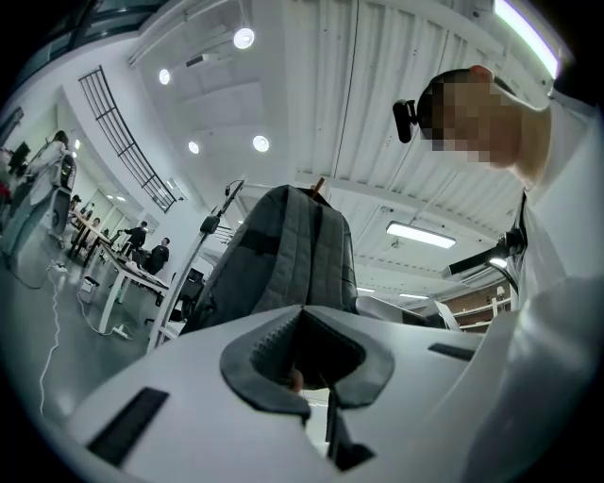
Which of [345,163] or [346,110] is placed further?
[345,163]

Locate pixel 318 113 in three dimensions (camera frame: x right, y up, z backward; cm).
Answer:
(14.9, 120.4, -108.1)

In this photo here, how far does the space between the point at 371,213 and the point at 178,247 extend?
466.8 cm

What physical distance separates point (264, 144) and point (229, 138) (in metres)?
0.530

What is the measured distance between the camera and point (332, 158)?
1477 mm

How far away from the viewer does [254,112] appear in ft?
3.932

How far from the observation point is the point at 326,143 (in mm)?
1347

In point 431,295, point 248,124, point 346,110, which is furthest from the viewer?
point 431,295

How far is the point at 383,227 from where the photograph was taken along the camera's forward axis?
7.049 ft

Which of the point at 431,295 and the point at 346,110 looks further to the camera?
the point at 431,295

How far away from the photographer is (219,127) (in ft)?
4.655

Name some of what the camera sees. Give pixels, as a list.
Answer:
- wooden peg (319, 184)
- backpack (284, 255)

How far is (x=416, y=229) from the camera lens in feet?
5.133

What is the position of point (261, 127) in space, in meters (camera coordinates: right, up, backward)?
(-0.465, 1.288, -1.342)

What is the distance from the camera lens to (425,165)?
1.182 metres

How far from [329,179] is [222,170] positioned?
1763mm

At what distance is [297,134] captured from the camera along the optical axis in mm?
1320

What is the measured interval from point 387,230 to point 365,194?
0.593 meters
